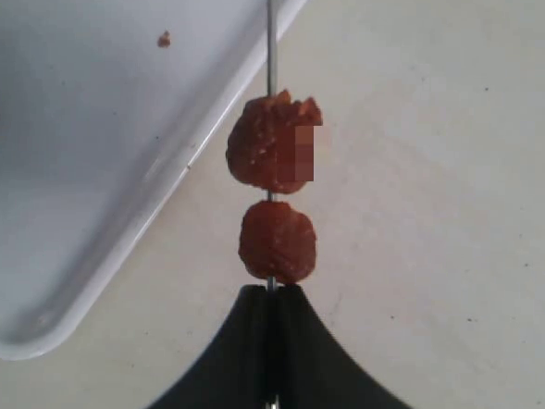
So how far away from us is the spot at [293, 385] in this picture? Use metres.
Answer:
roughly 0.074 meters
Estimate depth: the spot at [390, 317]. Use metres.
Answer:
roughly 0.170 meters
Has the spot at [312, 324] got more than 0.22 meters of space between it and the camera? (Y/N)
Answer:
N
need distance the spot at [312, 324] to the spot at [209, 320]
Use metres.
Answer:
roughly 0.095 meters
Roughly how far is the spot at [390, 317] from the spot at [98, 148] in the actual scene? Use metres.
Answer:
roughly 0.136 meters
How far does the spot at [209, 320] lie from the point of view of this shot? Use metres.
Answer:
roughly 0.181 meters
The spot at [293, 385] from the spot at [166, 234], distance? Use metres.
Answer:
roughly 0.123 meters
